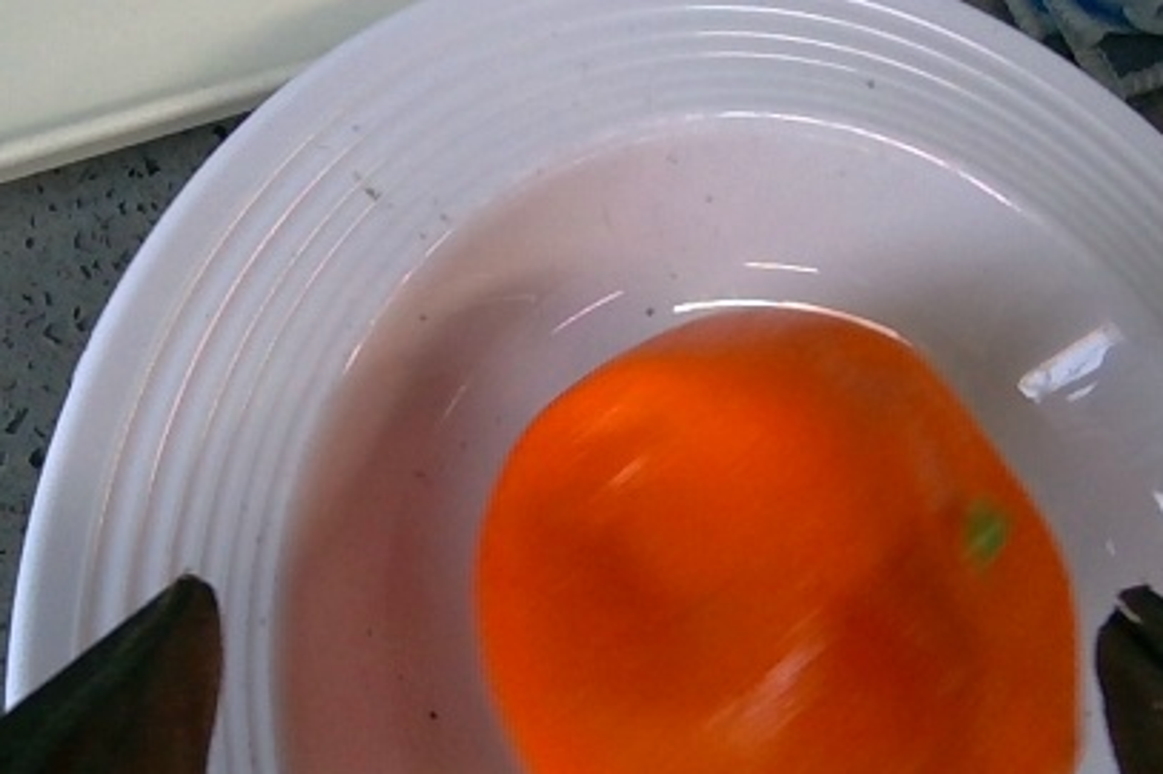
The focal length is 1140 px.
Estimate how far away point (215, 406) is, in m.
0.140
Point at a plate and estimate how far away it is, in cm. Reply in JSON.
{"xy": [175, 446], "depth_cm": 13.6}
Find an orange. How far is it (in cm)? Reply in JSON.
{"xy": [832, 535], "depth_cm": 12.4}
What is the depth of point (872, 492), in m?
0.127
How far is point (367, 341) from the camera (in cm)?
15.3
